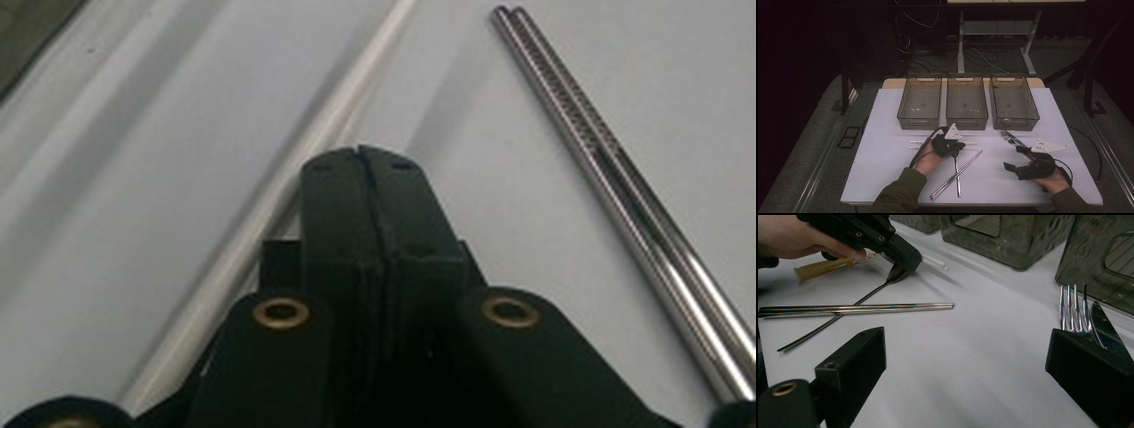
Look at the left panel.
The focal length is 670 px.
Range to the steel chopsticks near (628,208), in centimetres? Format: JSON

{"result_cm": 13.4}

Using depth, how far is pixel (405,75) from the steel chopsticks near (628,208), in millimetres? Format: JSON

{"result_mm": 51}

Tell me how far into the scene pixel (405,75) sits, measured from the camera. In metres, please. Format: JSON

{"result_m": 0.146}

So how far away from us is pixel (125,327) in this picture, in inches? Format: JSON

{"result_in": 4.7}

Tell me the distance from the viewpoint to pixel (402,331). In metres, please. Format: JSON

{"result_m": 0.077}

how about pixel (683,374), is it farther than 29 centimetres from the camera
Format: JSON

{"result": false}

